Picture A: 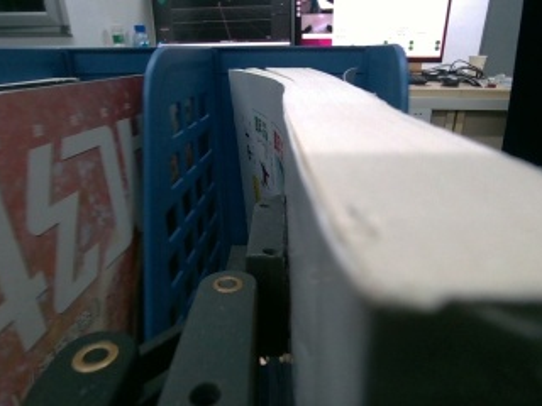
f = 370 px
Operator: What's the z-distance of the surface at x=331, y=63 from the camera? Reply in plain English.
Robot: About 0.191 metres.
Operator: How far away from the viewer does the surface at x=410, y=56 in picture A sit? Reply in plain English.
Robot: 1.457 metres from the camera.
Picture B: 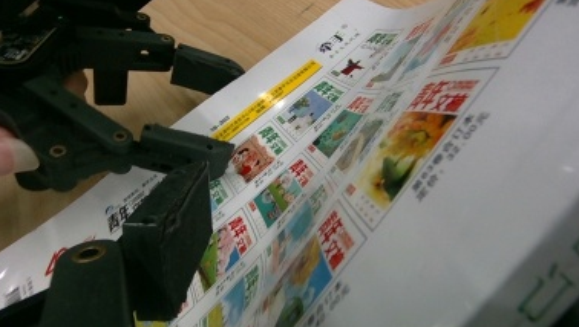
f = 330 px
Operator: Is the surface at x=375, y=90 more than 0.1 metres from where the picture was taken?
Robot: yes
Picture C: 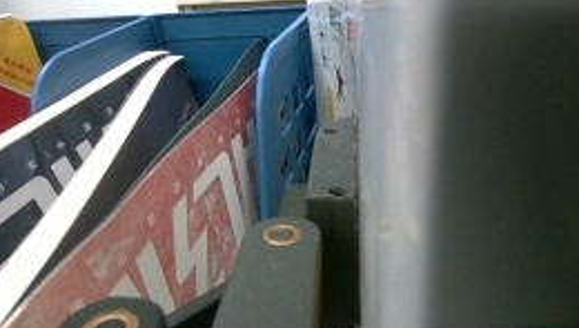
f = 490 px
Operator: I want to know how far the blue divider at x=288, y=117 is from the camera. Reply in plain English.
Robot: 0.181 metres or so.
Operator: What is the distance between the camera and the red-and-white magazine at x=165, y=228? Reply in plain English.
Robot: Close to 0.120 metres.
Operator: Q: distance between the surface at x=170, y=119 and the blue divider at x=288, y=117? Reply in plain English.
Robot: Around 0.047 metres.
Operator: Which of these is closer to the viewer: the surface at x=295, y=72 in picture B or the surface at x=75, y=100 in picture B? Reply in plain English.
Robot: The surface at x=75, y=100 in picture B is closer.
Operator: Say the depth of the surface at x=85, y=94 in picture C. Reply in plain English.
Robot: Approximately 0.188 metres.
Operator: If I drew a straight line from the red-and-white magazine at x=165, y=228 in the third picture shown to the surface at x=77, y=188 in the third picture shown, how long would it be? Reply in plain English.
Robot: Around 0.021 metres, point to point.
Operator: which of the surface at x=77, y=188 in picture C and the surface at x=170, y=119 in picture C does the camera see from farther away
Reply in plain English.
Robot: The surface at x=170, y=119 in picture C lies farther out.
